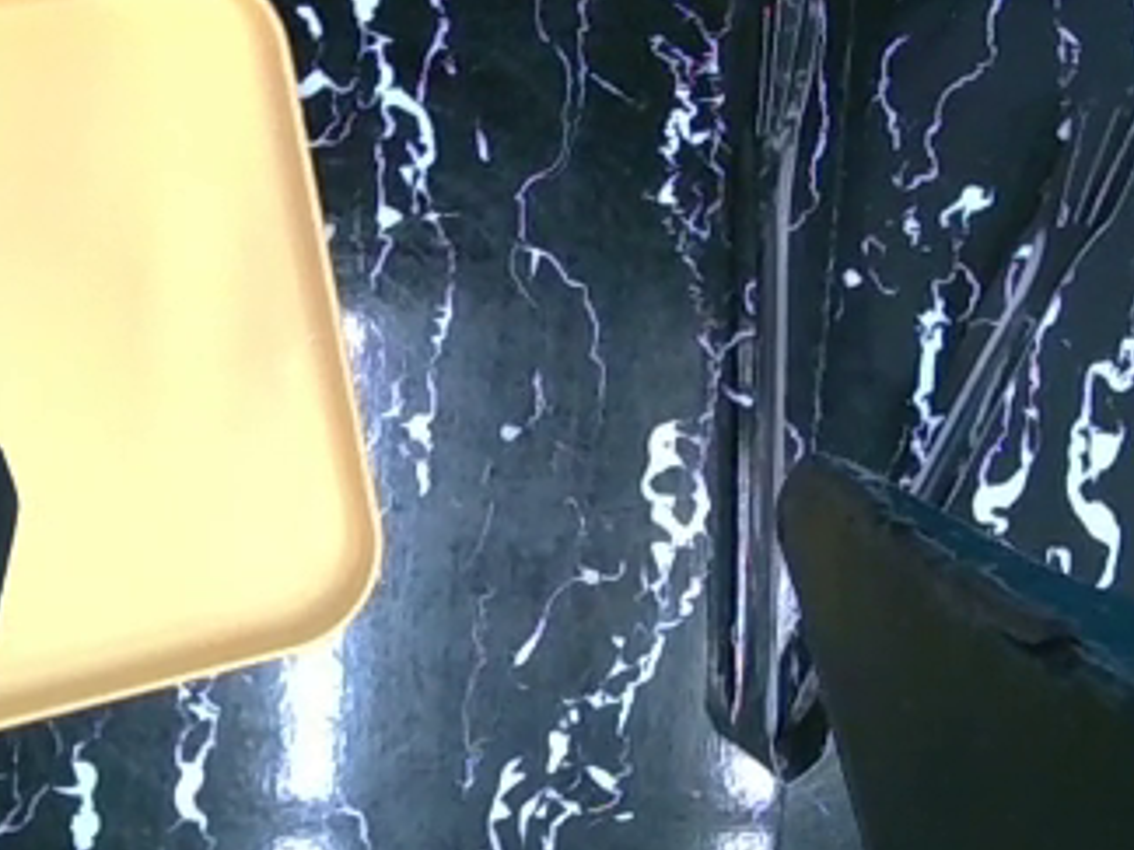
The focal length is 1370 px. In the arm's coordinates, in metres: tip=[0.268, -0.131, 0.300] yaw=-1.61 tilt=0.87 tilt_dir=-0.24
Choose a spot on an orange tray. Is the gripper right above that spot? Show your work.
Orange tray: pixel (8, 208)
Where the gripper would land: (191, 355)
Error right in the picture: about -0.056 m
Error up in the picture: about 0.045 m
Picture right, in the arm's axes = (cos(yaw), sin(yaw)) = (cos(-1.61), sin(-1.61)) = (-0.039, -0.999)
Picture up, in the arm's axes = (-sin(yaw), cos(yaw)) = (0.999, -0.039)
Move = error right * picture right + error up * picture up = -0.056 * (-0.039, -0.999) + 0.045 * (0.999, -0.039) = (0.047, 0.054) m
New position = tip + move = (0.268, -0.131) + (0.047, 0.054) = (0.315, -0.077) m
Length of the move = sqrt(0.047^2 + 0.054^2) = 0.072 m
Lined up (within 0.02 m)? 0.072 >= 0.02, so no
